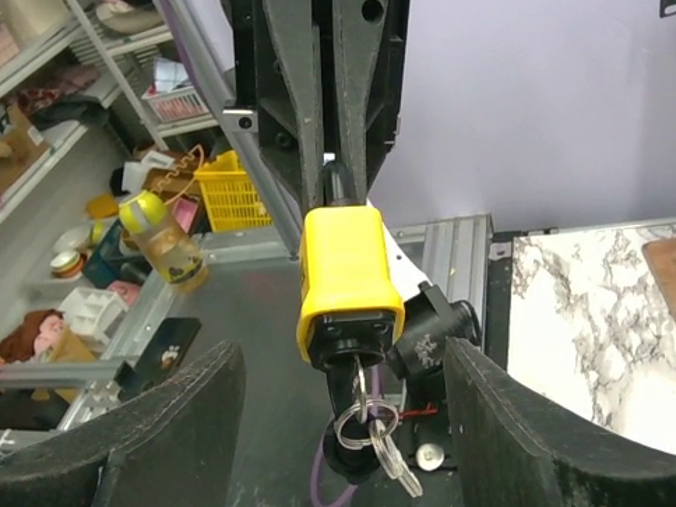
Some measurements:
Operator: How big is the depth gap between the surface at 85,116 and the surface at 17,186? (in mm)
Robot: About 383 millimeters.
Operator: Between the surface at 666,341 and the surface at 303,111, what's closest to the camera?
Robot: The surface at 303,111.
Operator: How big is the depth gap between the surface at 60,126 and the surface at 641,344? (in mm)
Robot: About 1776 millimeters.
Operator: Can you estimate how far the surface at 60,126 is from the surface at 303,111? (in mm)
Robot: About 2483 millimeters.
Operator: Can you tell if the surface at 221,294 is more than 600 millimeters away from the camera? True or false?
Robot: True.
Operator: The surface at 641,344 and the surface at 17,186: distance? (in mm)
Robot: About 2076 millimeters.
